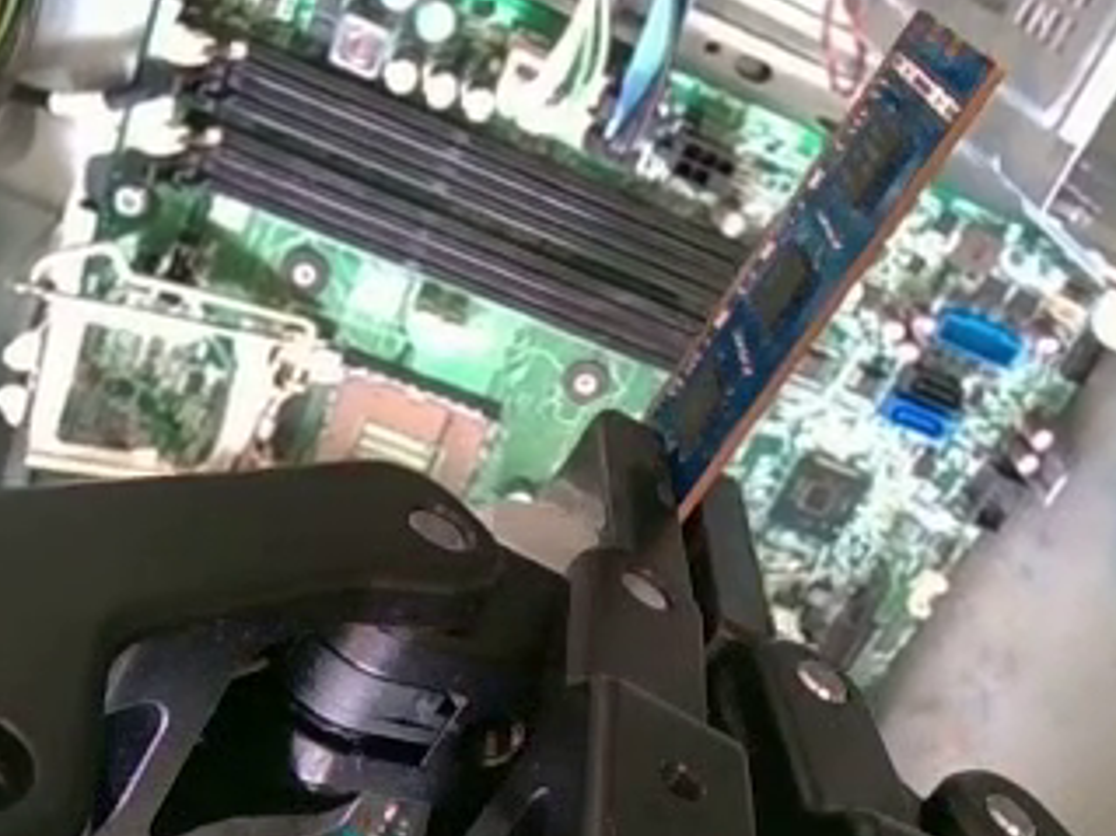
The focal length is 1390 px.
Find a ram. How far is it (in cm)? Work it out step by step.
Position in the image: (823, 246)
Opposite edges: (672, 453), (961, 41)
Size in the image = √((961 − 672)² + (453 − 41)²) = 503 px
True size ≈ 5.3 cm
Depth = focal length × true size / size in the image = 1390 × 5.3 / 503 = 14.6 cm
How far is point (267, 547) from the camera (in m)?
0.100
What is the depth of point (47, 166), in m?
0.332
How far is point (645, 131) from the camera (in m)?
0.308
